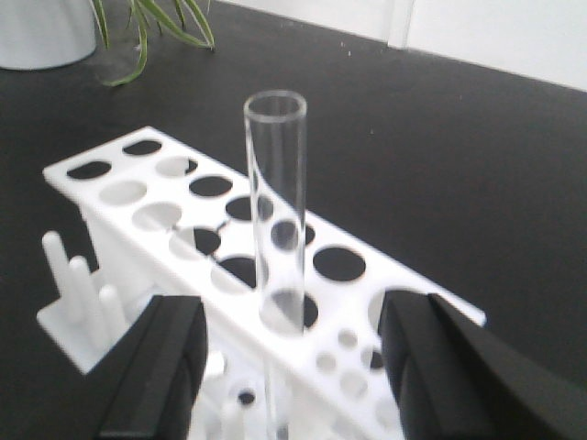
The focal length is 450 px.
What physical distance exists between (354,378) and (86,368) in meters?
0.180

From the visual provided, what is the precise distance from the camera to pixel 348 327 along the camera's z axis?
0.631ft

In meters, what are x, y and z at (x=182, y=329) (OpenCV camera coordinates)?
(-0.024, 0.026, 0.095)

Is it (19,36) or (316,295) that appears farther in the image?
(19,36)

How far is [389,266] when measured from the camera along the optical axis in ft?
0.715

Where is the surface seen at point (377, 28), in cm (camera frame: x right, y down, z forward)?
(13.5, -28.9, 74.1)

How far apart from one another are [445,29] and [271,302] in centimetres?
63.6

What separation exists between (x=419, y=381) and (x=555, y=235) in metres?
0.358

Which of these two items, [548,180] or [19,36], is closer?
[548,180]

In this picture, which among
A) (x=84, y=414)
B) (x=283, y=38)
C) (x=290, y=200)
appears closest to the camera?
(x=84, y=414)

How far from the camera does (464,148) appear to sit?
19.61 inches

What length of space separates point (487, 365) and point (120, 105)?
56.1 centimetres

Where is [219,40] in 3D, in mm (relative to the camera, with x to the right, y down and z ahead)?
(-124, -276, 757)

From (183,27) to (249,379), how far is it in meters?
0.639

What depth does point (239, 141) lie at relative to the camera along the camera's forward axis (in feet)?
1.637

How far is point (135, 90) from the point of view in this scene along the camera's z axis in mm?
596

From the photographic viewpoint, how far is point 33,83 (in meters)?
0.603

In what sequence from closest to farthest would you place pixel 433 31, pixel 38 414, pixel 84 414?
1. pixel 84 414
2. pixel 38 414
3. pixel 433 31

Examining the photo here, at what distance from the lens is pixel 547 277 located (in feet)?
1.131

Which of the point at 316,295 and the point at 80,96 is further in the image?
the point at 80,96

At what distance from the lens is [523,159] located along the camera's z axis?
1.580 ft

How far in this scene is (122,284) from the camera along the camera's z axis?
0.272 m

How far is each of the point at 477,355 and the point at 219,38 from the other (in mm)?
771
